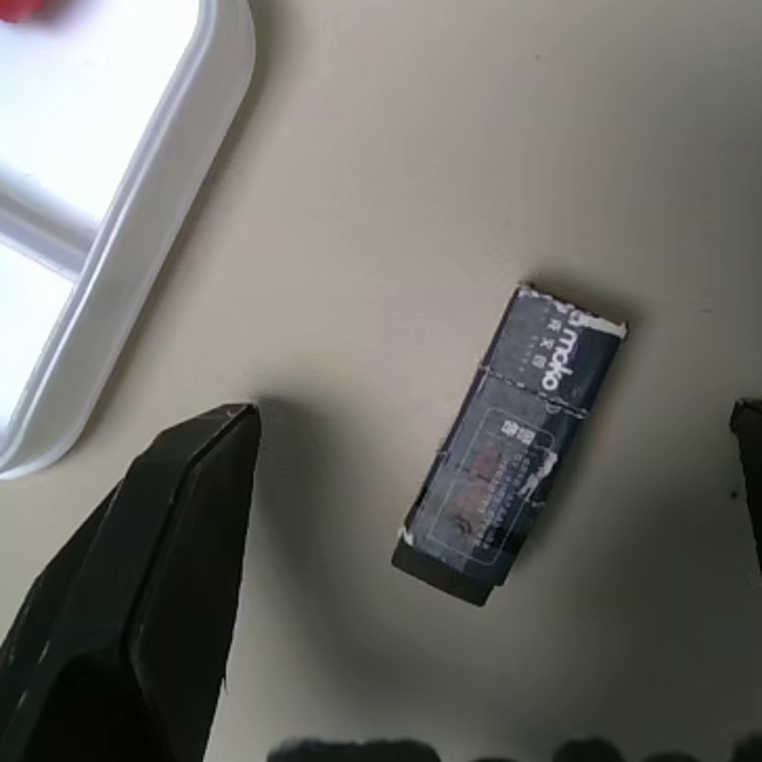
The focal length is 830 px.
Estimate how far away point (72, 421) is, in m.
0.123
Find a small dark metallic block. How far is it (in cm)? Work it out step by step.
Location: (530, 407)
Edges: (438, 590), (573, 306)
Apparent size = √((573 - 438)² + (590 - 306)²) = 314 px
Actual size ≈ 4.3 cm
Depth = focal length × actual size / apparent size = 830 × 4.3 / 314 = 11.4 cm
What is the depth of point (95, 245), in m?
0.110
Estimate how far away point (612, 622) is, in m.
0.126
